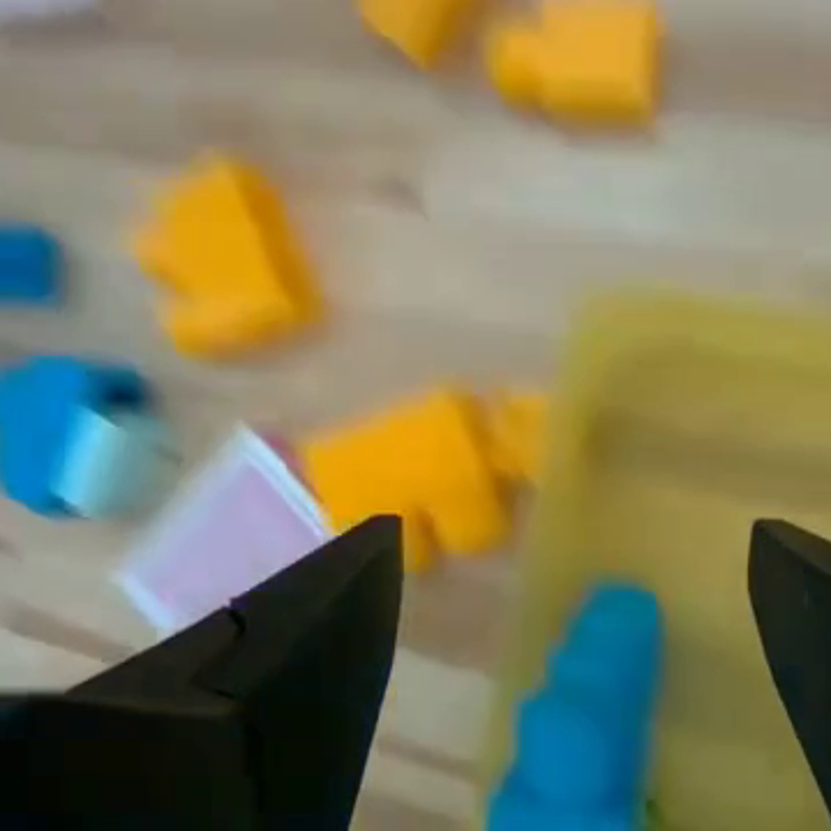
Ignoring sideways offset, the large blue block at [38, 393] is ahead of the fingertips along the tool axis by 193 mm.
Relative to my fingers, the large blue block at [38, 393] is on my left.
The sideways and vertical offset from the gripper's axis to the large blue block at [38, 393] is 204 mm to the left and 43 mm down.
